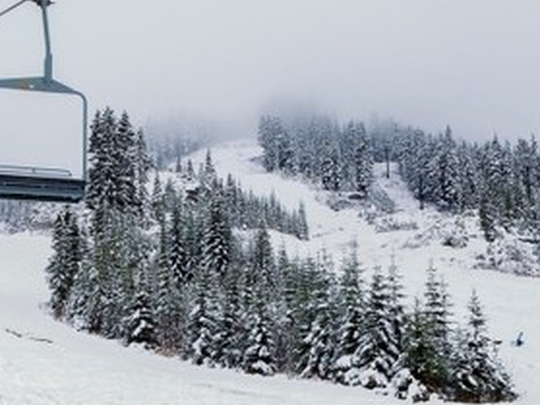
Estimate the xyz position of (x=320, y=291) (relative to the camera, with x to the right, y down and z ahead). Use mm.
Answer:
(2112, 3985, 37761)

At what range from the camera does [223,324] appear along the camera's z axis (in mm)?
40702

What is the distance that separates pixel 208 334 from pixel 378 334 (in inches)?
415

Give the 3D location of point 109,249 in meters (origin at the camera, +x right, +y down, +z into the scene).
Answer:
(-11.02, 3.20, 55.28)

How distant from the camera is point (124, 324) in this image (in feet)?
155

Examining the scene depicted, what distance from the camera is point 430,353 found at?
103 feet

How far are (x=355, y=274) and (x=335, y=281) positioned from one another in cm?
459

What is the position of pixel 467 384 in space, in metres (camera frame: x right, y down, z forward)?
(6.90, 6.54, 31.36)

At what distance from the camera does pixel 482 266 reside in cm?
8419

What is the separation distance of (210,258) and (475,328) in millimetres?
32717

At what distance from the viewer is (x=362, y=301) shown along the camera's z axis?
113 feet

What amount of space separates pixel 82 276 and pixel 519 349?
27985 millimetres

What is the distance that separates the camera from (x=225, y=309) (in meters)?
41.1

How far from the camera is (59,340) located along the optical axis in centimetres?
4236

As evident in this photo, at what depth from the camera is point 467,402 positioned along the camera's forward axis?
1213 inches

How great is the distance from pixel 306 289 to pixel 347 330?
27.1 feet

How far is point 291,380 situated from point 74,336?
17.9 metres

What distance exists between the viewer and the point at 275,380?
107 feet
